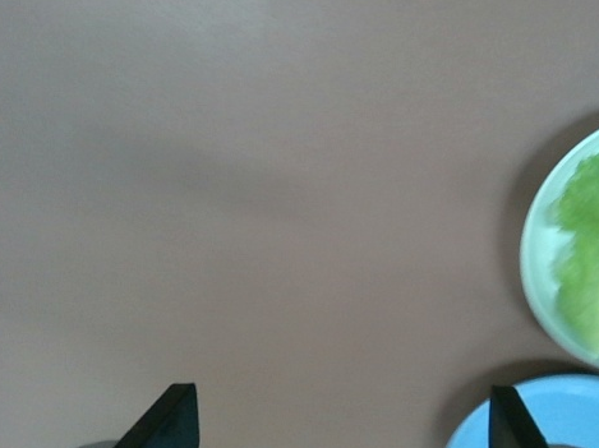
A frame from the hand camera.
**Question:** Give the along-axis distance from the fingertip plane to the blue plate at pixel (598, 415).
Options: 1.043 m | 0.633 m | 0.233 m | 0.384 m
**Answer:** 0.233 m

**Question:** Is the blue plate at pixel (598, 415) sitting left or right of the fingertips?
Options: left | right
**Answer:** right

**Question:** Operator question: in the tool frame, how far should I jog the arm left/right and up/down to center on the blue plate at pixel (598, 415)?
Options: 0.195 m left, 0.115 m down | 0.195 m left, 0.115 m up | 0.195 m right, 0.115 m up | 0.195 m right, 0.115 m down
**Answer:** 0.195 m right, 0.115 m down

